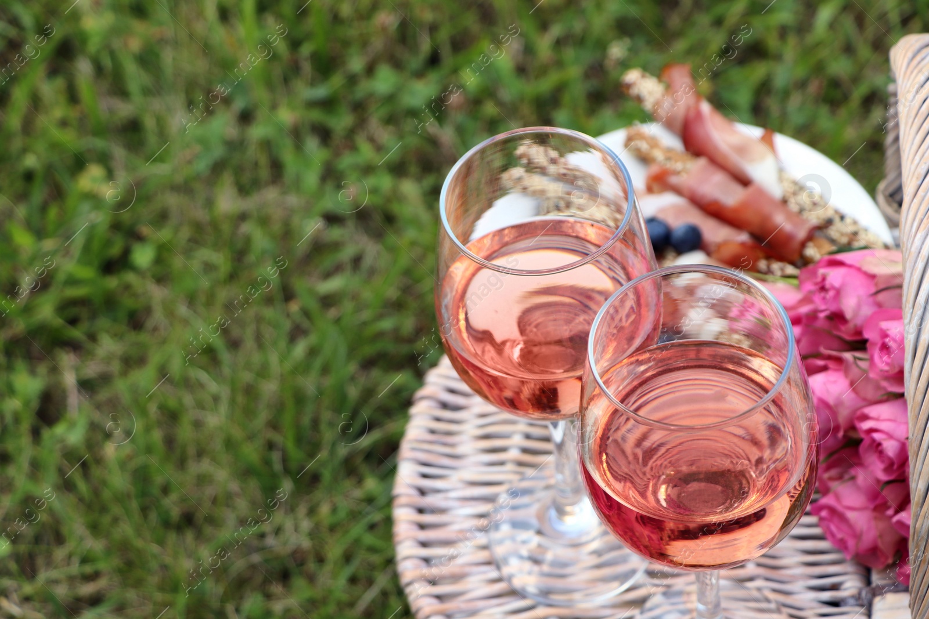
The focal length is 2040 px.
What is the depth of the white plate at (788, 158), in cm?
99.2
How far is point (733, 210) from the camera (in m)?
0.97
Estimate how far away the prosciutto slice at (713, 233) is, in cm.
97.2
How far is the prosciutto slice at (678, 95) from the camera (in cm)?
102.5
